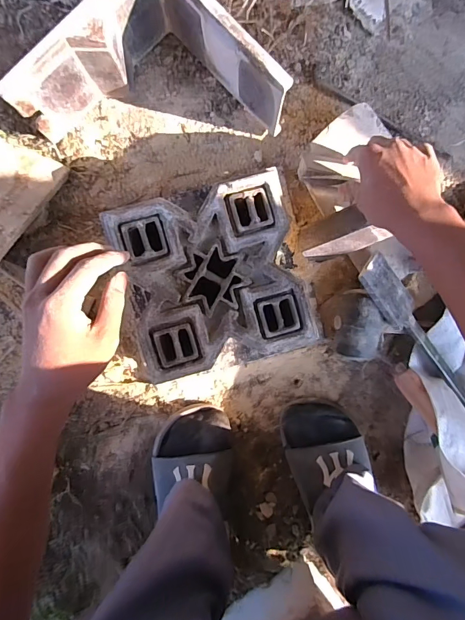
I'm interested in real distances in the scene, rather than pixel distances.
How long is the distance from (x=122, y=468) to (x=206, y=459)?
0.462ft

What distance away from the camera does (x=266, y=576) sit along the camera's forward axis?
556 mm

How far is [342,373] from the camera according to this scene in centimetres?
57.2

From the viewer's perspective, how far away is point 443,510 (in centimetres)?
57.7

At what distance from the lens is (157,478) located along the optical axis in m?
0.551

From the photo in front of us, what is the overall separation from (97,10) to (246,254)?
0.302 meters

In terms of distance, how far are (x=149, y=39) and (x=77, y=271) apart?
0.365m

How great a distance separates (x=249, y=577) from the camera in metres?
0.562

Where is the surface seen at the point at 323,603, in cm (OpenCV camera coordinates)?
(11.9, 38.0, 49.0)

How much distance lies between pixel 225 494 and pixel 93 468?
0.660 ft

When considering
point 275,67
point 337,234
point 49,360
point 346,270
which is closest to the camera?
point 49,360

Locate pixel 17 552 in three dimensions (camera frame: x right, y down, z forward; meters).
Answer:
(-0.173, 0.197, 0.318)

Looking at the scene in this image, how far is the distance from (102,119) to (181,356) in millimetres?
350

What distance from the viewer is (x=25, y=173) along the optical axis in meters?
0.509

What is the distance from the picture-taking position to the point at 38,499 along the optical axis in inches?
13.07

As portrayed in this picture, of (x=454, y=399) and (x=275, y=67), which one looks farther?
(x=454, y=399)

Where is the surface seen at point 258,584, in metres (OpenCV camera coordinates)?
(0.040, 0.404, 0.562)

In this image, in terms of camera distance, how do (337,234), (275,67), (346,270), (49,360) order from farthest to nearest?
(346,270) → (337,234) → (275,67) → (49,360)

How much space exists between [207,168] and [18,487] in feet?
1.404

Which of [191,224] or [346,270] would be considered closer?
[191,224]

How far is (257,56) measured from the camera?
16.14 inches

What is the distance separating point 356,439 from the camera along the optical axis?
542 millimetres

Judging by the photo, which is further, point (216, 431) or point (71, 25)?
point (216, 431)
